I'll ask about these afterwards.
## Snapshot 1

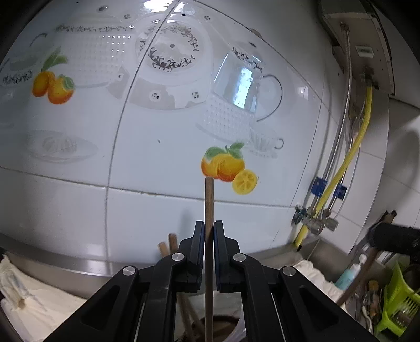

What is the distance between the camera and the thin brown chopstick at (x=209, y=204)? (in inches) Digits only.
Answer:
5.4
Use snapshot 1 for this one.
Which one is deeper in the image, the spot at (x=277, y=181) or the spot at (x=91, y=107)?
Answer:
spot at (x=277, y=181)
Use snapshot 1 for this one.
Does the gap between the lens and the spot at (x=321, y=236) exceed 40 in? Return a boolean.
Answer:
False
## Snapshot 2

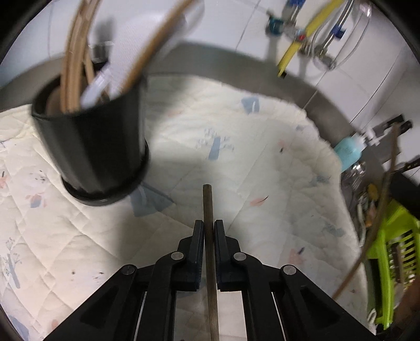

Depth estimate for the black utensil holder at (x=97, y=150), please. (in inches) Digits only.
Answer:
3.4
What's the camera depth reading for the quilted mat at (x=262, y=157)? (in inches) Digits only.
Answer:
9.7
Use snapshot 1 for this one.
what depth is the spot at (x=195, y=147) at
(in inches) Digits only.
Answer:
7.0
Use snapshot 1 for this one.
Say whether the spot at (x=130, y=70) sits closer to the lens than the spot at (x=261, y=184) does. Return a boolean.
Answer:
True
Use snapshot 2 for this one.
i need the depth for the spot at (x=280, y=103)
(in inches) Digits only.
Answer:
12.9
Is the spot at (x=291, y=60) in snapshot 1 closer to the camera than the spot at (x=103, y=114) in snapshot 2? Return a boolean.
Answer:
False
